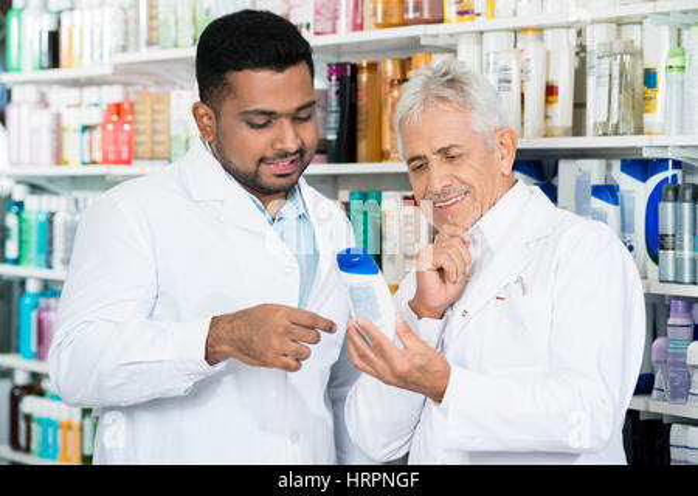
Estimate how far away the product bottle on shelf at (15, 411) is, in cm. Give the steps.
Edges: (30, 374), (11, 448)
Actual span ≈ 28.6 cm
Span in the image = √((30 − 11)² + (448 − 374)²) = 76 px
Focal length ≈ 940 px
Distance from the camera = focal length × actual span ÷ span in the image = 940 × 28.6 ÷ 76 = 353.7 cm
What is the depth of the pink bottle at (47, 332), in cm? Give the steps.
Edges: (50, 296), (39, 360)
Actual span ≈ 23.0 cm
Span in the image = √((50 − 39)² + (360 − 296)²) = 65 px
Distance from the camera = focal length × actual span ÷ span in the image = 940 × 23.0 ÷ 65 = 332.6 cm
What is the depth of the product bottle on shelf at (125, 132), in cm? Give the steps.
Edges: (126, 100), (125, 164)
Actual span ≈ 20.6 cm
Span in the image = √((126 − 125)² + (164 − 100)²) = 64 px
Distance from the camera = focal length × actual span ÷ span in the image = 940 × 20.6 ÷ 64 = 302.6 cm
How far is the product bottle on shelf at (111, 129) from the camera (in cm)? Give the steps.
Edges: (111, 102), (108, 164)
Actual span ≈ 20.2 cm
Span in the image = √((111 − 108)² + (164 − 102)²) = 62 px
Distance from the camera = focal length × actual span ÷ span in the image = 940 × 20.2 ÷ 62 = 306.3 cm
